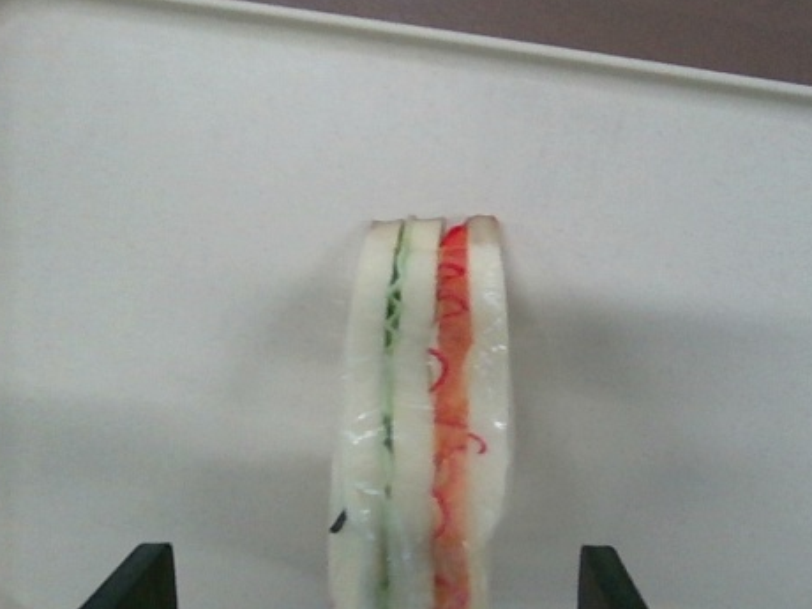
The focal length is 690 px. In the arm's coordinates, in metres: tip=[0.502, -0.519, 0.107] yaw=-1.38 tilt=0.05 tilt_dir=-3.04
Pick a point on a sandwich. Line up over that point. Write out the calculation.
Sandwich: pixel (422, 468)
Going straight down, the gripper lands at: (392, 487)
Offset right in the picture ≈ 0.009 m
Offset up in the picture ≈ 0.005 m
Picture right, in the arm's axes = (cos(yaw), sin(yaw)) = (cos(-1.38), sin(-1.38)) = (0.190, -0.982)
Picture up, in the arm's axes = (-sin(yaw), cos(yaw)) = (0.982, 0.190)
Move = offset right × picture right + offset up × picture up = 0.009 × (0.190, -0.982) + 0.005 × (0.982, 0.190) = (0.007, -0.008) m
Goal = tip + move = (0.502, -0.519) + (0.007, -0.008) = (0.509, -0.527) m
Length of the move = √(0.007² + (-0.008)²) = 0.011 m
Lined up before the move (within 0.02 m)? 0.011 < 0.02, so yes
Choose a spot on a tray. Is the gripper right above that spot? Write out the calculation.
Tray: pixel (129, 255)
Going straight down, the gripper lands at: (392, 487)
Offset right in the picture ≈ -0.098 m
Offset up in the picture ≈ 0.062 m
Picture right, in the arm's axes = (cos(yaw), sin(yaw)) = (cos(-1.38), sin(-1.38)) = (0.190, -0.982)
Picture up, in the arm's axes = (-sin(yaw), cos(yaw)) = (0.982, 0.190)
Move = offset right × picture right + offset up × picture up = -0.098 × (0.190, -0.982) + 0.062 × (0.982, 0.190) = (0.042, 0.108) m
Goal = tip + move = (0.502, -0.519) + (0.042, 0.108) = (0.544, -0.411) m
Length of the move = √(0.042² + 0.108²) = 0.116 m
Lined up (within 0.02 m)? 0.116 ≥ 0.02, so no
